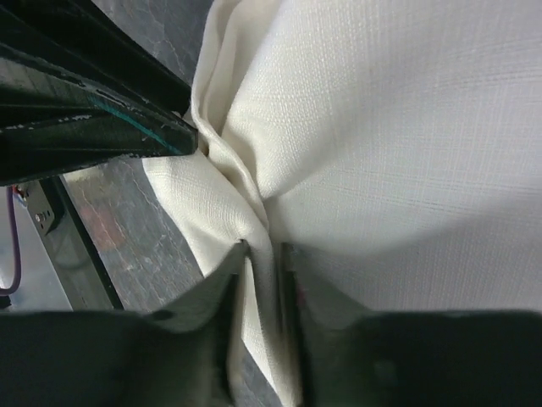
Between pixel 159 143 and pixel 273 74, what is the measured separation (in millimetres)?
53

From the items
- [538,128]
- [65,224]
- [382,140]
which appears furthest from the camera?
[65,224]

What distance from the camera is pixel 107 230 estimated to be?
0.917 ft

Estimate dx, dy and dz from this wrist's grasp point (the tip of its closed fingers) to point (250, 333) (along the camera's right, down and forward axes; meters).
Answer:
(-0.007, 0.041, 0.009)

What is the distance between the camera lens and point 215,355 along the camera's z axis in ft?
0.248

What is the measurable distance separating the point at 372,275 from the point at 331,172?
43 millimetres

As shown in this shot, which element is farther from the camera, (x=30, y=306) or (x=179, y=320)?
(x=30, y=306)

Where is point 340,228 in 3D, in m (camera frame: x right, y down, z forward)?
(0.028, 0.009, 0.129)

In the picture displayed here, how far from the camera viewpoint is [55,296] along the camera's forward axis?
1.406 feet

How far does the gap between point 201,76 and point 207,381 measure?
109 mm

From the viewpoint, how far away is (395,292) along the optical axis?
124 mm

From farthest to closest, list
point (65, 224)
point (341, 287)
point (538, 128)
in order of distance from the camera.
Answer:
point (65, 224), point (341, 287), point (538, 128)

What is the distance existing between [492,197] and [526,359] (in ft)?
0.258

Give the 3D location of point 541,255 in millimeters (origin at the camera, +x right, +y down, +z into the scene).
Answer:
(77, 15, 93)

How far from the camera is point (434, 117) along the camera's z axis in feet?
0.323

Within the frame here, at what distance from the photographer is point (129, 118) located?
4.72 inches

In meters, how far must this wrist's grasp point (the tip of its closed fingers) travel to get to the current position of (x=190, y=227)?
0.038

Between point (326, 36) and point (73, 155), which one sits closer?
point (326, 36)

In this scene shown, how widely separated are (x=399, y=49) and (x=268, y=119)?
0.049 m

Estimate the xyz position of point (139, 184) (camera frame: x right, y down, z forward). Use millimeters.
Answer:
(-89, -14, 225)

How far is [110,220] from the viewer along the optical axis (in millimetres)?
270

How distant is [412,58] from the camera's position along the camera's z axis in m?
0.097

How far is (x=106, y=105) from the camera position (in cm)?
11.3

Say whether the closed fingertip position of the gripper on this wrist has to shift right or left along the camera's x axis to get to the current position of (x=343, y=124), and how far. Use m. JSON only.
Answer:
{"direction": "right", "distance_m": 0.027}

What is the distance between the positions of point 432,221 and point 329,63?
62 millimetres

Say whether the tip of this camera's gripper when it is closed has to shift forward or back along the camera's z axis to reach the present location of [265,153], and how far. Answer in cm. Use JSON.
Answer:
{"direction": "back", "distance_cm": 1.9}

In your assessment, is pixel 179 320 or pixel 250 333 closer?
pixel 179 320
